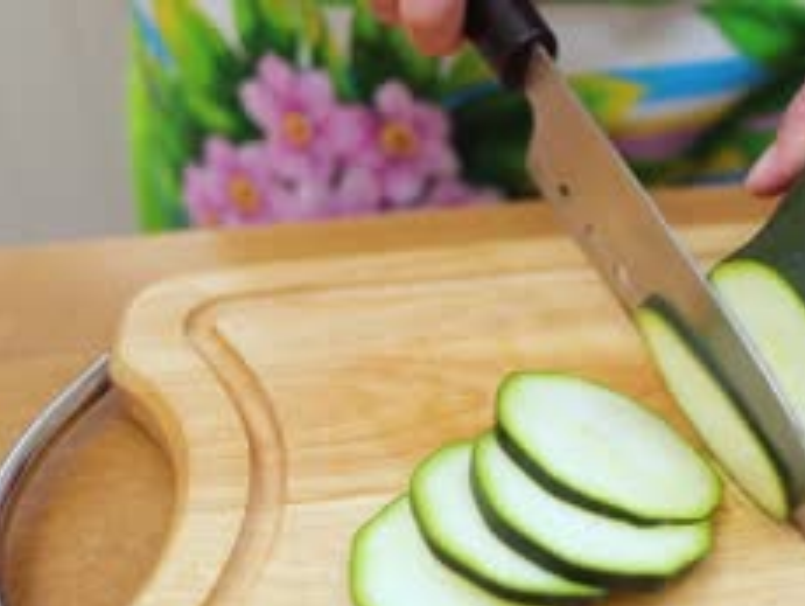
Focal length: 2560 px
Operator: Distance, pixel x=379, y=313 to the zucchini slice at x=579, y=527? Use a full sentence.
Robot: distance from pixel x=379, y=313 to the zucchini slice at x=579, y=527 is roughly 15.6 cm
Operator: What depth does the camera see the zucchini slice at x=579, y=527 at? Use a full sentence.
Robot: From where the picture was taken, the zucchini slice at x=579, y=527 is about 83.7 cm away.
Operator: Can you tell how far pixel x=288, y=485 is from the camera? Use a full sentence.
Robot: Along the camera's viewing axis, pixel x=288, y=485 is 87.8 cm out.
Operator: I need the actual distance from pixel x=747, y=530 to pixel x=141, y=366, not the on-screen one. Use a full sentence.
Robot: In the real scene, pixel x=747, y=530 and pixel x=141, y=366 are separated by 22.5 cm, point to point.
